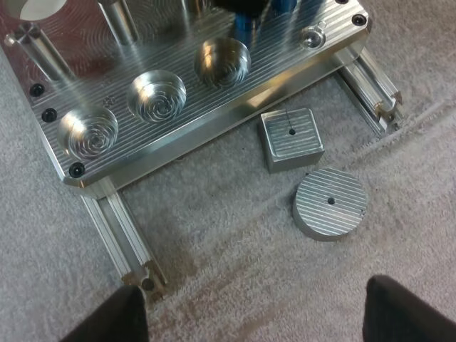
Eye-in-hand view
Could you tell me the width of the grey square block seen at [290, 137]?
about 4.1cm
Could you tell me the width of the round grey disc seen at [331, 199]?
about 5.0cm
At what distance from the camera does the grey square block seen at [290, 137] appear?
about 31.9cm
